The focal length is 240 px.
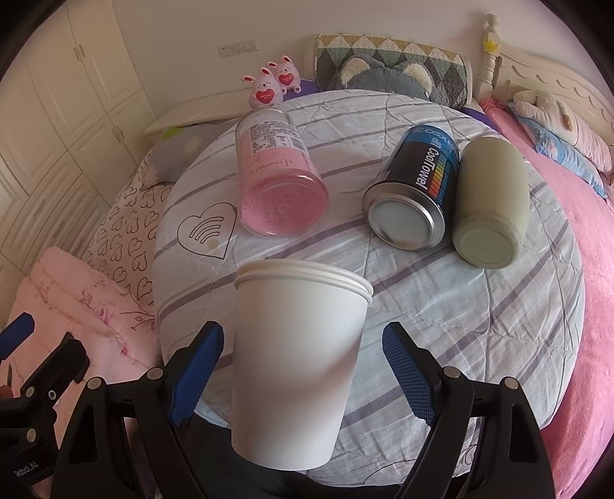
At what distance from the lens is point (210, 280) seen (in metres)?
0.178

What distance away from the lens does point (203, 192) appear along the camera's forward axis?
0.778 ft

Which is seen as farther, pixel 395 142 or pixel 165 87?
pixel 165 87

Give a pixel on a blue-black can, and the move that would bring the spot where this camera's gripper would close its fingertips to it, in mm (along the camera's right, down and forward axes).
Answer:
(418,192), offset (71, -80, 0)

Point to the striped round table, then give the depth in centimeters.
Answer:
[480, 326], 13.3 centimeters

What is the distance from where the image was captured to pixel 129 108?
3.736 feet

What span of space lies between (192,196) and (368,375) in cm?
24.2

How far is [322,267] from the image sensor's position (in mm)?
97

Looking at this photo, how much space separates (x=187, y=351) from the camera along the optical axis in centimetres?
8.4

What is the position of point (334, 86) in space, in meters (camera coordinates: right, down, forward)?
(0.131, -0.723, 0.766)

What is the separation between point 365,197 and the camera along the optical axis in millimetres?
161

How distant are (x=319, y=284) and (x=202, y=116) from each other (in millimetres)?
1318

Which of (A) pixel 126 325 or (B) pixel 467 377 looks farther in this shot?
(A) pixel 126 325

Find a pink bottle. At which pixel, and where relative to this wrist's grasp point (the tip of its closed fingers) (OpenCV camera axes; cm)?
(276, 180), offset (-1.8, -9.0, 1.8)

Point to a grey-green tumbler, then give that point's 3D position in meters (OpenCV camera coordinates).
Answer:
(491, 204), at (0.131, -0.041, 0.121)

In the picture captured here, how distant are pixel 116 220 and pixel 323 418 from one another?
1.331m

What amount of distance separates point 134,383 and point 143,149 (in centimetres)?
206.9

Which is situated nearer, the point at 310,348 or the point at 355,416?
the point at 310,348

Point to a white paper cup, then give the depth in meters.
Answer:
(296, 365), 0.091 meters

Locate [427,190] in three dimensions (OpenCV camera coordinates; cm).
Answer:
(7.8, -4.6, 12.9)

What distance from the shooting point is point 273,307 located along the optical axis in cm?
9.6

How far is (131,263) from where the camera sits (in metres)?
0.772
